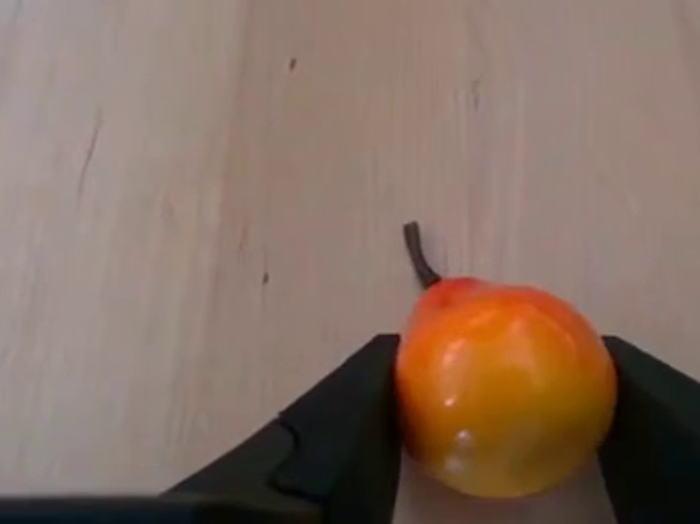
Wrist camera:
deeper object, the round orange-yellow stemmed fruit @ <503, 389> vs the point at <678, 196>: The point at <678, 196>.
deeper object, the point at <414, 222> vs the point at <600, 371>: The point at <414, 222>.
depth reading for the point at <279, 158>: 13.0 cm.
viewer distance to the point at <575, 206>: 12.0 cm.
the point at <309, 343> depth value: 11.6 cm.
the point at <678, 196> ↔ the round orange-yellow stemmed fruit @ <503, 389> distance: 6.2 cm.
